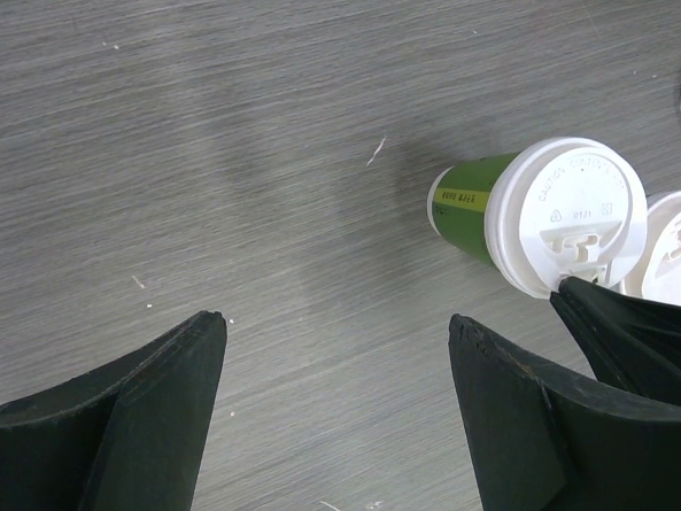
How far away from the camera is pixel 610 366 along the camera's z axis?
0.194 meters

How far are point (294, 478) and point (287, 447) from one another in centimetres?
3.0

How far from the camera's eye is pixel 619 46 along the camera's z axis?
0.362 m

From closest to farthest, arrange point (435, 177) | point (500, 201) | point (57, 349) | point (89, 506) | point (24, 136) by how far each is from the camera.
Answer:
point (89, 506)
point (500, 201)
point (24, 136)
point (57, 349)
point (435, 177)

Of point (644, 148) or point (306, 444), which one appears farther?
point (644, 148)

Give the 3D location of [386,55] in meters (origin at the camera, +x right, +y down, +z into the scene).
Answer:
(0.032, -0.138, 0.314)

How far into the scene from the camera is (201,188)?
298 mm

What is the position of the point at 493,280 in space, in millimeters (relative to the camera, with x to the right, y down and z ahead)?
(127, 21, 374)

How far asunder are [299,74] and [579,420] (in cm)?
28.2

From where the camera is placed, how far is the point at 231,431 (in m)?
0.337

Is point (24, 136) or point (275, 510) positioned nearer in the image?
point (24, 136)

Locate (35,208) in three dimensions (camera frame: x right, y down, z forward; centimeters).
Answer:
(-18.6, -2.9, 27.4)

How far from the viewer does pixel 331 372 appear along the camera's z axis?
350 mm

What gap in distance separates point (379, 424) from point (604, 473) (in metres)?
0.329

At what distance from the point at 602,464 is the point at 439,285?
30.2 centimetres

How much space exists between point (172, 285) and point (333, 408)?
15.7cm

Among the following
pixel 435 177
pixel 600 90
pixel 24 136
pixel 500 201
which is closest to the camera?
pixel 500 201

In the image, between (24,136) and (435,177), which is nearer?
(24,136)

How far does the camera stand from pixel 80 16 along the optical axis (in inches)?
10.33

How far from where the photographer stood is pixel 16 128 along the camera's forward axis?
0.264 m

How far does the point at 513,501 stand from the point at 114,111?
28.9cm

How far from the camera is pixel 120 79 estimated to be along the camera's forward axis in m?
0.274

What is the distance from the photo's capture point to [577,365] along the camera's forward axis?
0.418 metres
